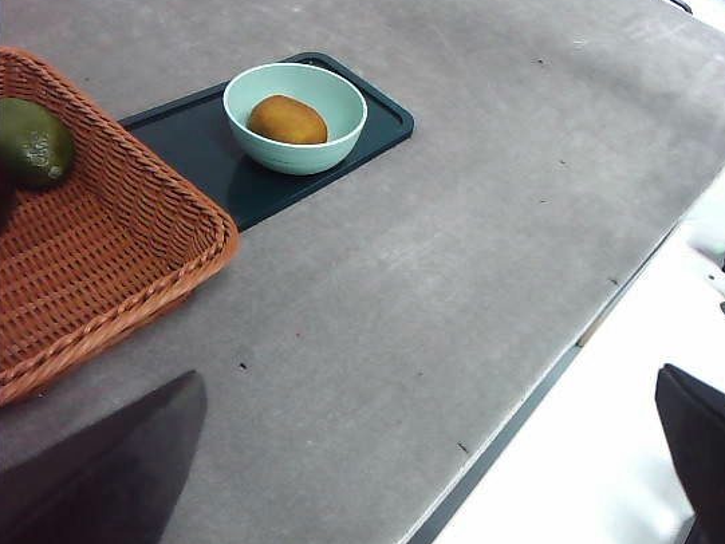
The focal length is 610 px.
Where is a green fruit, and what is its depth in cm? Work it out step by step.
Location: (31, 144)
Opposite edges: (34, 102), (34, 188)
Apparent size = 188 - 102 = 86 px
Actual size: about 6.4 cm
Distance = focal length * actual size / apparent size = 610 * 6.4 / 86 = 45.4 cm
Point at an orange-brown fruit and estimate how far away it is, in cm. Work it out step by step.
Location: (287, 119)
Opposite edges: (253, 109), (328, 134)
Apparent size = sqrt((328 - 253)^2 + (134 - 109)^2) = 79 px
Actual size: about 6.9 cm
Distance = focal length * actual size / apparent size = 610 * 6.9 / 79 = 53.3 cm
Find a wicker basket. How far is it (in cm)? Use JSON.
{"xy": [89, 239], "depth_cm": 44.5}
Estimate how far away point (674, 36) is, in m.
0.913
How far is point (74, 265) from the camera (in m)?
0.427
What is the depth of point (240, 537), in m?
0.342
